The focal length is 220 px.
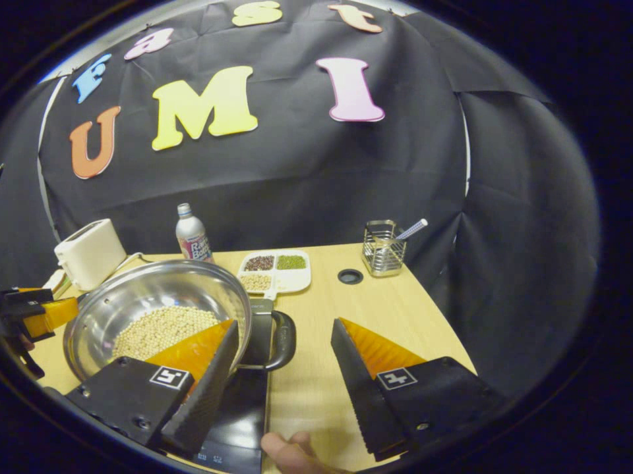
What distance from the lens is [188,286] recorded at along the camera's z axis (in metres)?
0.25

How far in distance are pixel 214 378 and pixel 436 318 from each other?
354mm

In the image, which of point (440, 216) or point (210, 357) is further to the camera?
point (440, 216)

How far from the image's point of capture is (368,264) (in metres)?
0.44

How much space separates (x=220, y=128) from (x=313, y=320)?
632 millimetres

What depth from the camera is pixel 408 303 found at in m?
0.34

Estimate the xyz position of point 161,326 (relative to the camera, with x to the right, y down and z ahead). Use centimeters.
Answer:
(-20.9, 14.4, 20.8)

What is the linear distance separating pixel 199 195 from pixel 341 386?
0.66 m

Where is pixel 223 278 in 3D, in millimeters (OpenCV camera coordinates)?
(-111, 57, 235)

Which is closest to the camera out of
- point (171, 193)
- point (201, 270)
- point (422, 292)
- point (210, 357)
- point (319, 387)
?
point (210, 357)

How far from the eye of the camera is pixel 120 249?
18.48 inches

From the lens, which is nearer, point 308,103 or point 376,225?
point 376,225

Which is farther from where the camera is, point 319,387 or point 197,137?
point 197,137

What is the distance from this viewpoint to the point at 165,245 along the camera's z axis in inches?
24.53

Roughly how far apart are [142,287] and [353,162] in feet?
2.04

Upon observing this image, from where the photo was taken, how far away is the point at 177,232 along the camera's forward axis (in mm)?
366

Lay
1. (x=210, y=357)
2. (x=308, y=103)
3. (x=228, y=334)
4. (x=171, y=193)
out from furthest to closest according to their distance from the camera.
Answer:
(x=171, y=193) > (x=308, y=103) > (x=228, y=334) > (x=210, y=357)

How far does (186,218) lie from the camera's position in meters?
0.37

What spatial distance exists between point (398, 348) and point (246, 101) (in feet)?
2.33

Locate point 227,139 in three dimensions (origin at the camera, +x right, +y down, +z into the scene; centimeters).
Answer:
(-25.2, -33.6, 53.0)

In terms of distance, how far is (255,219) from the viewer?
2.085ft

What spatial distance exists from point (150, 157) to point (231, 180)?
1.060ft

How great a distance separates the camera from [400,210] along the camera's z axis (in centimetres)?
66.0
